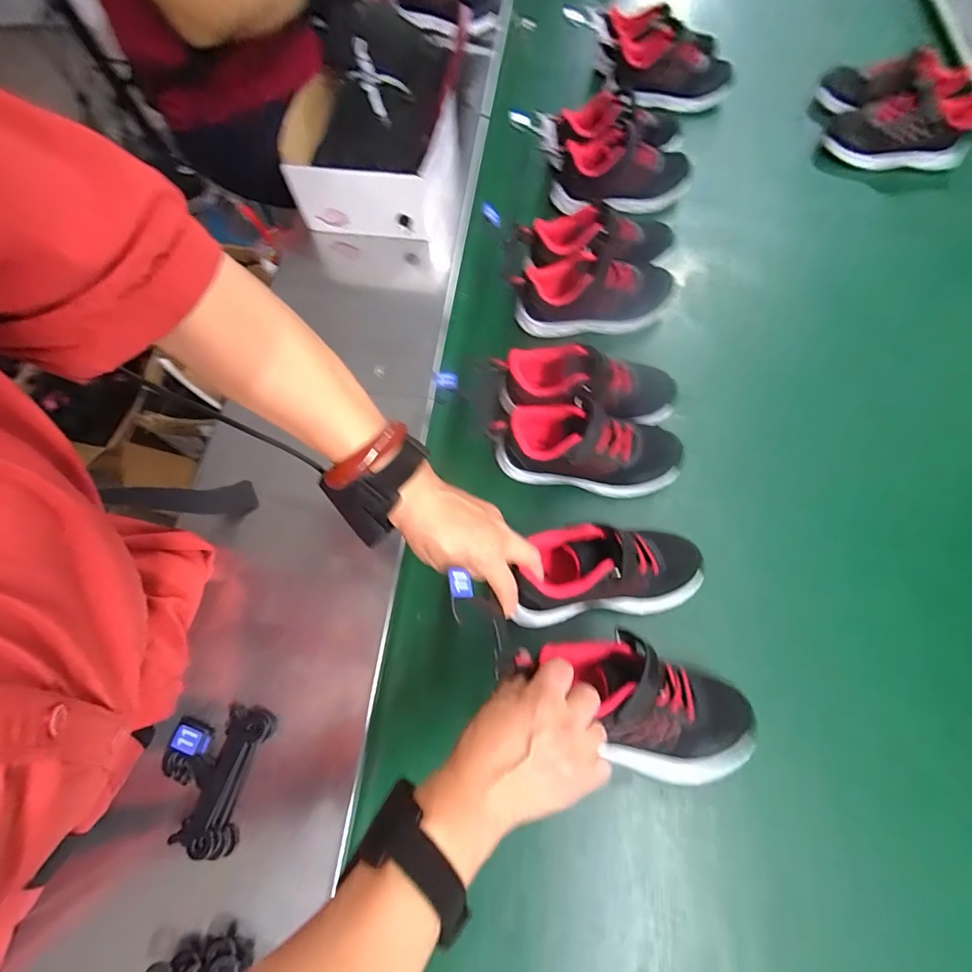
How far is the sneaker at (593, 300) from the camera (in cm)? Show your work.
Edges: (514, 298), (673, 290)
Physical size across the view ≈ 20.1 cm
Size in the image = √((673 − 514)² + (298 − 290)²) = 159 px
Focal length ≈ 440 px
Distance = focal length × physical size / size in the image = 440 × 20.1 / 159 = 55.6 cm
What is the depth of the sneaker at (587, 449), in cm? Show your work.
Edges: (490, 431), (682, 464)
Physical size across the view ≈ 20.2 cm
Size in the image = √((682 − 490)² + (464 − 431)²) = 195 px
Distance = focal length × physical size / size in the image = 440 × 20.2 / 195 = 45.6 cm
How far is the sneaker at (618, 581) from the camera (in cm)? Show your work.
Edges: (515, 581), (702, 558)
Physical size across the view ≈ 17.0 cm
Size in the image = √((702 − 515)² + (581 − 558)²) = 188 px
Distance = focal length × physical size / size in the image = 440 × 17.0 / 188 = 39.8 cm
